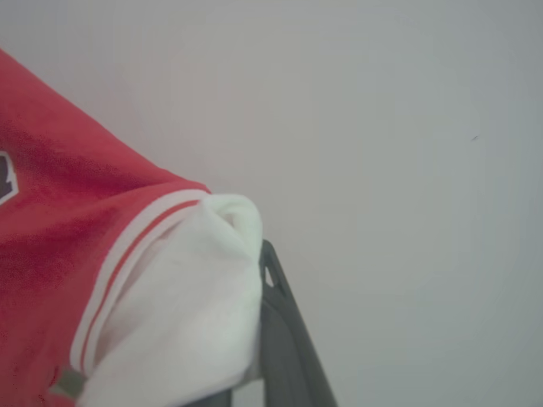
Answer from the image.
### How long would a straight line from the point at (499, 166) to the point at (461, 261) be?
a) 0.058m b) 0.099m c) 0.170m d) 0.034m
b) 0.099m

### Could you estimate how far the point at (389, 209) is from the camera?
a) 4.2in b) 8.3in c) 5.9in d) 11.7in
d) 11.7in

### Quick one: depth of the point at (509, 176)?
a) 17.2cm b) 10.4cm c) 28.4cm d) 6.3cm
c) 28.4cm

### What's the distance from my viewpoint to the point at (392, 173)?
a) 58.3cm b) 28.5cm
b) 28.5cm

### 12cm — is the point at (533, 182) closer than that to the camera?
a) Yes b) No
b) No

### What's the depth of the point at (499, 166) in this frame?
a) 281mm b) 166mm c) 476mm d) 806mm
a) 281mm

